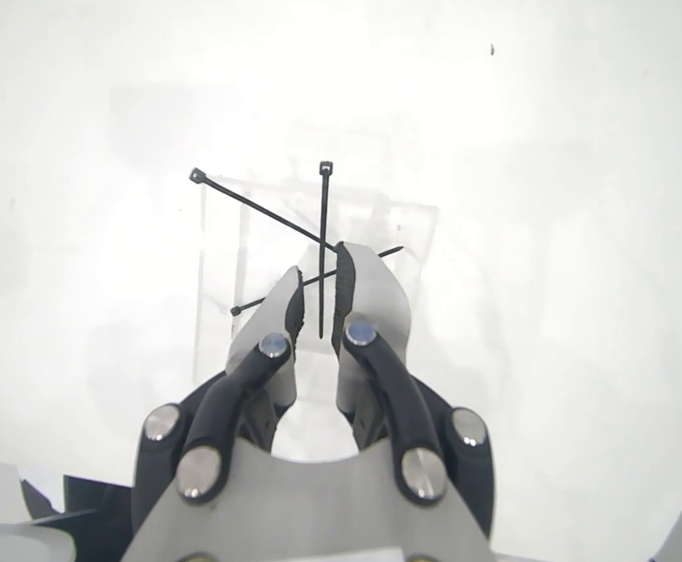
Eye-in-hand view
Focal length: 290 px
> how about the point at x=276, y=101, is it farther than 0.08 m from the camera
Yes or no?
Yes
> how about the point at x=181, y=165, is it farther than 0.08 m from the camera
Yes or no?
Yes
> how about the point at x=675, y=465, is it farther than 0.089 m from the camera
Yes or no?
Yes
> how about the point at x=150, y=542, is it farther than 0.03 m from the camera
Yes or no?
Yes
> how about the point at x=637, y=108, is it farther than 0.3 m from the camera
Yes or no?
No
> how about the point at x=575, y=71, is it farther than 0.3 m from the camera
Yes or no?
No
